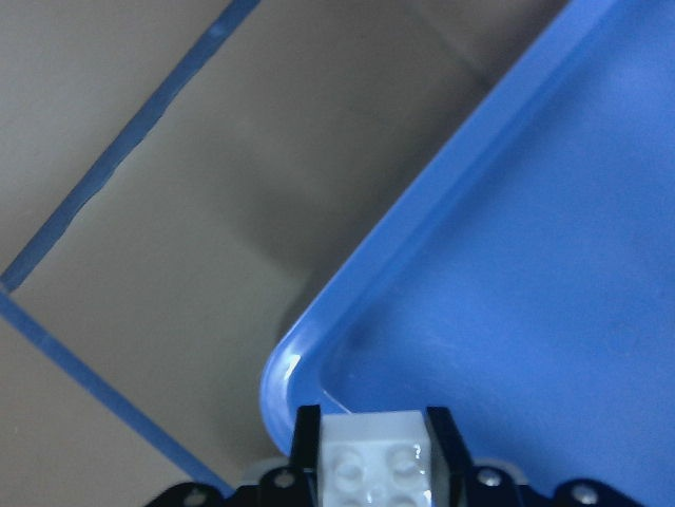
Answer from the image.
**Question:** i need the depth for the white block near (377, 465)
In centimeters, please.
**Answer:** approx. 14.0 centimeters

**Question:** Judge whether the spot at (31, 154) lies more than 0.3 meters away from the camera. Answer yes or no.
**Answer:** no

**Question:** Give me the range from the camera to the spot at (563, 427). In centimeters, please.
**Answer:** approx. 24.4 centimeters

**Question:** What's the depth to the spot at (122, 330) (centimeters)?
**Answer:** approx. 24.4 centimeters

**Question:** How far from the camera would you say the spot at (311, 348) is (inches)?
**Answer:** approx. 8.5 inches

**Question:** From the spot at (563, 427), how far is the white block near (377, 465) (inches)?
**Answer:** approx. 5.8 inches

